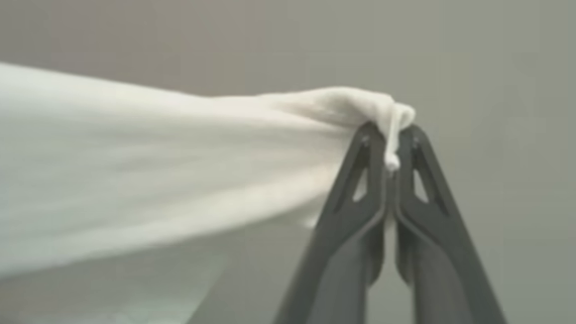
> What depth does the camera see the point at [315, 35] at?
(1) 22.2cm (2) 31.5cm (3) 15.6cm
2
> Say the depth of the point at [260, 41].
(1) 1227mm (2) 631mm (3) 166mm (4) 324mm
4
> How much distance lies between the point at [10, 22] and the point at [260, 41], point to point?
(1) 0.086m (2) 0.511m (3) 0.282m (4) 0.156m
4
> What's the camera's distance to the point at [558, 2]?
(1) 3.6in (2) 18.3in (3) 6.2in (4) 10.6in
4
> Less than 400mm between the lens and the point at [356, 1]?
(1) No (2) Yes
2
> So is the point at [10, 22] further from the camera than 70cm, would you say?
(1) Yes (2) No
2
